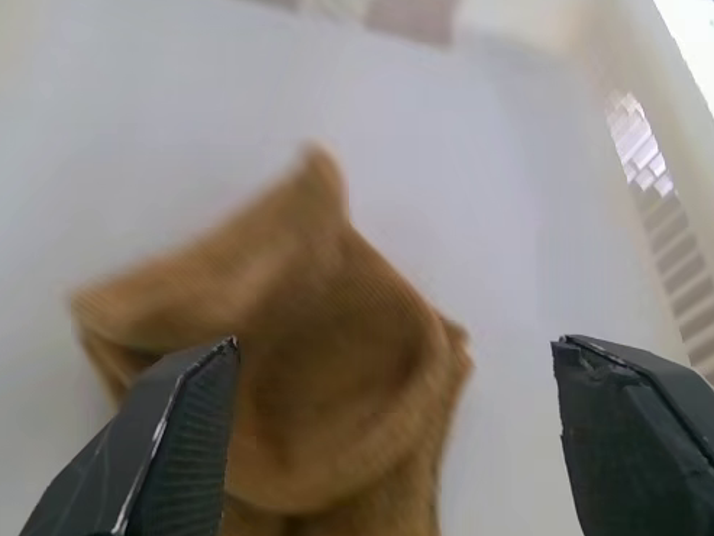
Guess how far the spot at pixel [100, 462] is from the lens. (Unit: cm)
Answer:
6.2 centimetres.
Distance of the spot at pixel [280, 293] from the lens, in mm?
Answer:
143 millimetres.
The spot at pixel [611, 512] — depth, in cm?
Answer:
7.6 centimetres.
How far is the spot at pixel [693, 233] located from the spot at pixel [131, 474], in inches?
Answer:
8.1 inches.
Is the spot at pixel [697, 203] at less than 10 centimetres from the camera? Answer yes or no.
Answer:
No.
